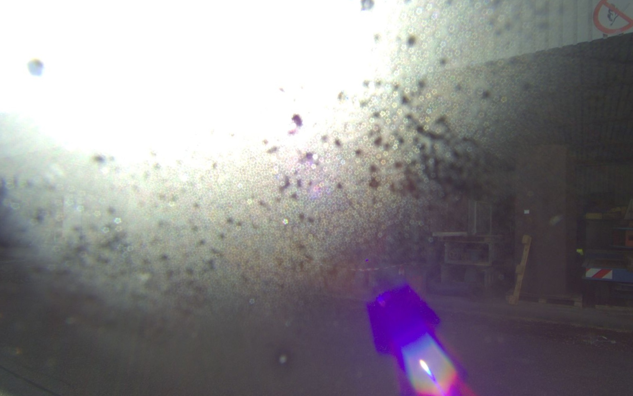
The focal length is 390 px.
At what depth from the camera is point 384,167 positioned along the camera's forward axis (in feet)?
70.5

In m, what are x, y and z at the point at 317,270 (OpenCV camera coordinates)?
(0.04, 1.60, 9.02)

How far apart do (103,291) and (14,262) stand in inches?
305

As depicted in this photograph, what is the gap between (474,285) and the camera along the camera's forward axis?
22.0 ft

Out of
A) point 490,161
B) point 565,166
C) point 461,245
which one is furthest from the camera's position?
point 490,161

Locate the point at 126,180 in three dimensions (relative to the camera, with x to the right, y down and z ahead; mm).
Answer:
(-7393, -652, 15959)

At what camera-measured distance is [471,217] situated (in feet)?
29.3

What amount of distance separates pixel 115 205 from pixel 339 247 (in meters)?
7.28

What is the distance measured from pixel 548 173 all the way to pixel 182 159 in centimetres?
2069

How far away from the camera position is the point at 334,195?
2491 cm

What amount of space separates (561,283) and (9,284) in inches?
447

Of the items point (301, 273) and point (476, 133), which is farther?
point (476, 133)

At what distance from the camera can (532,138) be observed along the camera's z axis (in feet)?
48.3

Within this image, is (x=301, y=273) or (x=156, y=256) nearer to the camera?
(x=301, y=273)

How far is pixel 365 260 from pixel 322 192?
55.9ft

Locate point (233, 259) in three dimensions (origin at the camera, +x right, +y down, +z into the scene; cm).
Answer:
(-216, 155, 1042)

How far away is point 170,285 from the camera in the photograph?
29.2ft

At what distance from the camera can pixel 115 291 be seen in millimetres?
8245

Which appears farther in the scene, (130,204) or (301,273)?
(130,204)

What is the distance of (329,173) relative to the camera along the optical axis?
22971 mm

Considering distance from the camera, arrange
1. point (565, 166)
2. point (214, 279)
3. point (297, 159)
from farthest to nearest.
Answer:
point (297, 159) → point (214, 279) → point (565, 166)

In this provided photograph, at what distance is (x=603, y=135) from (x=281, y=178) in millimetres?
18396

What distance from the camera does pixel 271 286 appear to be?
7.72 meters
